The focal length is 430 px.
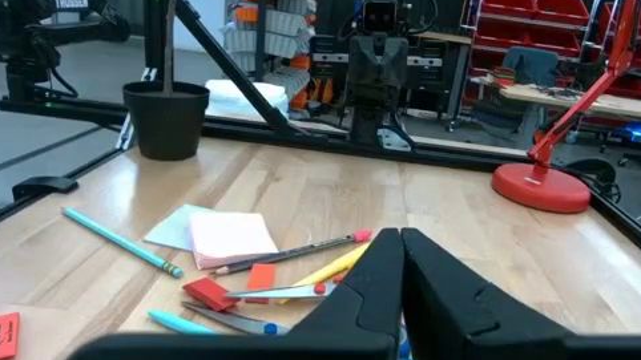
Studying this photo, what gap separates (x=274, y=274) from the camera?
0.401m

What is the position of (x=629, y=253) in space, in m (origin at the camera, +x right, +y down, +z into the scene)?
(0.383, 0.091, 0.502)

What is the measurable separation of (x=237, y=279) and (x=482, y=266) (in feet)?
0.828

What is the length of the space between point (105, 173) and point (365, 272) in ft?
1.919

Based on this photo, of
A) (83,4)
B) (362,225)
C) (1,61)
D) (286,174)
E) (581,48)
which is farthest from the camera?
(581,48)

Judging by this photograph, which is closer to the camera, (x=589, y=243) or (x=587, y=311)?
(x=587, y=311)

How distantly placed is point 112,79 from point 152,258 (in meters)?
4.283

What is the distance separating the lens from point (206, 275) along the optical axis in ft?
1.306

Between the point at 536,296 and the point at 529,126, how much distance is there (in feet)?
8.932

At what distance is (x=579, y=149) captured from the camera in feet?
13.256

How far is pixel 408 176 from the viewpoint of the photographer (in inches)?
27.00

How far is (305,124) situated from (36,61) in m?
0.475

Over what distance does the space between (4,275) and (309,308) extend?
251 mm

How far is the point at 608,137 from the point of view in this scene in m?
4.177

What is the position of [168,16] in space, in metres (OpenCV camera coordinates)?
(-0.211, -0.228, 0.611)

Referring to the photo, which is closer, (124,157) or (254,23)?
(124,157)

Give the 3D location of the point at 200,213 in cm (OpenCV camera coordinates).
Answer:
(-13.2, 3.7, 49.1)

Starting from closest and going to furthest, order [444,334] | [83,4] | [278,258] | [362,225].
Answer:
[444,334]
[278,258]
[362,225]
[83,4]

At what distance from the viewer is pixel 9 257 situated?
0.399 meters

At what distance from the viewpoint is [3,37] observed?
28.61 inches

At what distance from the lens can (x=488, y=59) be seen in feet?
13.913

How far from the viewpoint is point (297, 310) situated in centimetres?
36.1

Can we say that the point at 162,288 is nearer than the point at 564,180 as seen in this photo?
Yes
